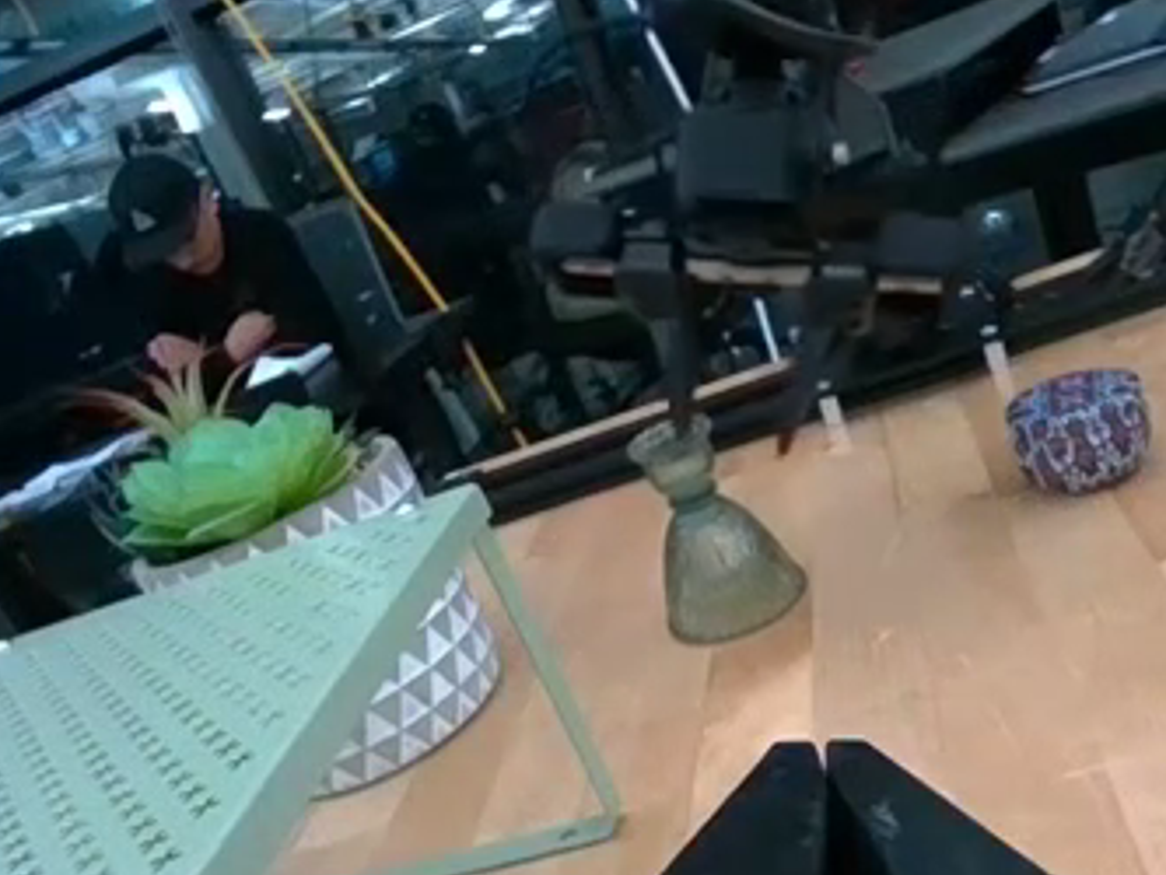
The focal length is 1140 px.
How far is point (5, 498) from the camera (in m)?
2.605
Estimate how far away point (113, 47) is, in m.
2.865
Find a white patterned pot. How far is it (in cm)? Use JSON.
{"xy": [442, 680], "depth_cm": 53.4}
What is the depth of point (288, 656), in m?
0.296
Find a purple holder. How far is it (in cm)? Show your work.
Position in the image: (1083, 411)
Edge pixels: (1017, 448), (1146, 416)
Size in pixels = sqrt((1146 - 1017)**2 + (448 - 416)**2) = 133 px
Real size ~ 5.7 cm
Distance from the camera = focal length * real size / size in pixels = 1140 * 5.7 / 133 = 48.9 cm
